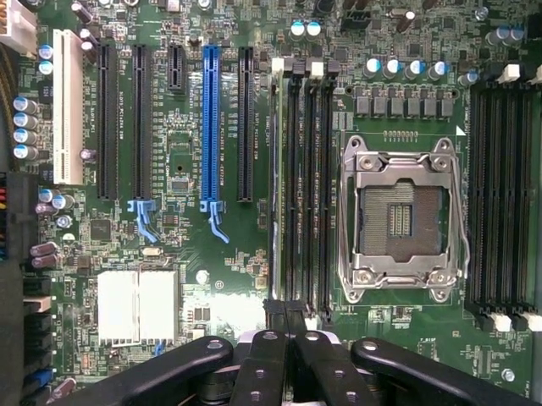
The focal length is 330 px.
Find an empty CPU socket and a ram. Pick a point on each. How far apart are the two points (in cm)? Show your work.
Empty CPU socket: at (400, 216), depth ≈ 20.4 cm
Ram: at (274, 186), depth ≈ 20.2 cm
Offset in the image plane ≈ 7.9 cm
Depth offset = 20.4 - 20.2 = 0.2 cm
Distance = √(offset in the image plane² + depth offset²) = √(7.9² + 0.2²) = 7.9 cm
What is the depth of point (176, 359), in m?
0.091
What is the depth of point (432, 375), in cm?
8.6
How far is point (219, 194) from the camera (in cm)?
20.2
